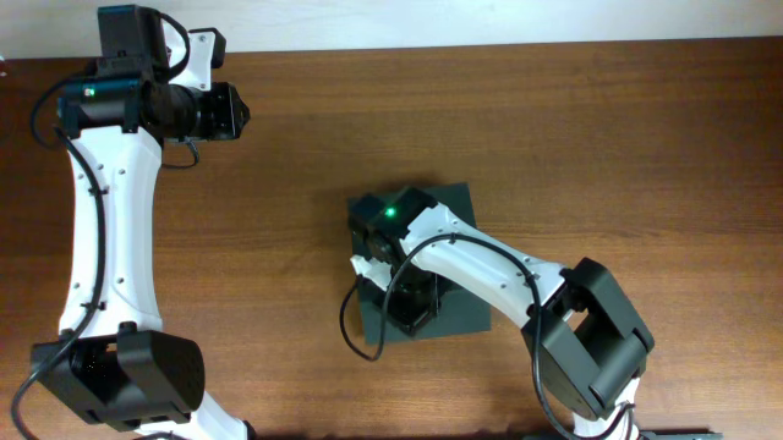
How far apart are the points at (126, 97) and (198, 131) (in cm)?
15.7
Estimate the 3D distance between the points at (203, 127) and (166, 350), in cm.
29.3
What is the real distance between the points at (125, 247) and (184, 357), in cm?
10.7
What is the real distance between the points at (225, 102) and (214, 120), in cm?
2.6
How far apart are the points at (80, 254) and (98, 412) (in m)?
0.136
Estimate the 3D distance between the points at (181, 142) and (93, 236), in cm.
25.2
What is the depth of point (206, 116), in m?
0.640
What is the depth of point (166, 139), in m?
0.681
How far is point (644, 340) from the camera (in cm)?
49.8
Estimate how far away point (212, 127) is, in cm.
66.1
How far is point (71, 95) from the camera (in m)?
0.487
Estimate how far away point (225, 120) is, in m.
0.656
